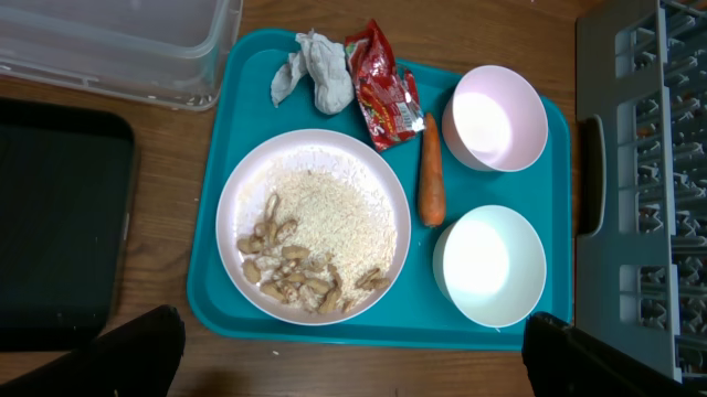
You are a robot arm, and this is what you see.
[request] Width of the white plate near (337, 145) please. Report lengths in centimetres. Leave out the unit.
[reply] 18.5
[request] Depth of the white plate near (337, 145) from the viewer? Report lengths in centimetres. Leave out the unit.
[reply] 36.4
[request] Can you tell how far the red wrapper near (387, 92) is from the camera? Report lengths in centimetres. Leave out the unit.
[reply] 38.6
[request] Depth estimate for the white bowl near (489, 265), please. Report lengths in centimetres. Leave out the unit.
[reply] 39.6
